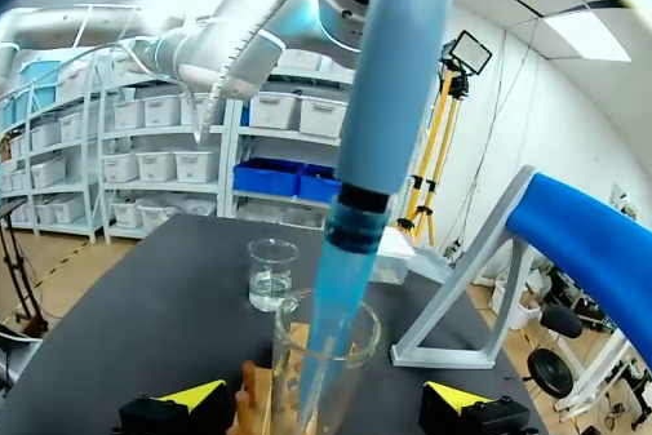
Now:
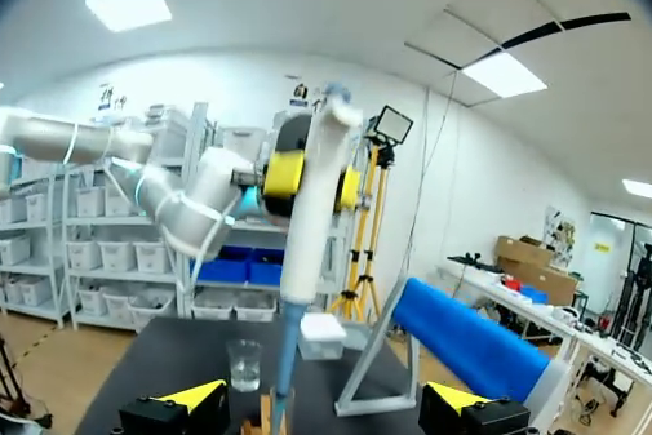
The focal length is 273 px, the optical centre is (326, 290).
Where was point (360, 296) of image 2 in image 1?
[417, 227]
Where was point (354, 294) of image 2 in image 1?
[411, 224]
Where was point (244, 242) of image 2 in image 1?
[297, 155]
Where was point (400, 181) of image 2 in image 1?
[471, 117]
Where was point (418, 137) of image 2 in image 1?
[493, 77]
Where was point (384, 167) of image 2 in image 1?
[456, 97]
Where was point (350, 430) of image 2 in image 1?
[410, 389]
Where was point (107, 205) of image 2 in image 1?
[147, 116]
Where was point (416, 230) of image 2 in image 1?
[482, 171]
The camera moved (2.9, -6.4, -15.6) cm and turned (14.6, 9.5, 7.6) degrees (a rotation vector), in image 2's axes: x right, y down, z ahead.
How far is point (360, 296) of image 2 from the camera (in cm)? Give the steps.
Same point in image 1: (417, 227)
Lens distortion: small
With the camera's turn undone = (417, 227) rotated by (-14.6, -9.5, -7.6) degrees = (363, 291)
Disparity in y = 291 - 296 = -5 px, too small to triangulate
Depth by eye: about 223.5 cm
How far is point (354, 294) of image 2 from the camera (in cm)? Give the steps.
Same point in image 1: (411, 224)
Lens distortion: small
With the camera's turn undone = (411, 224) rotated by (-14.6, -9.5, -7.6) degrees = (357, 289)
Disparity in y = 289 - 294 = -5 px, too small to triangulate
Depth by eye: about 190.4 cm
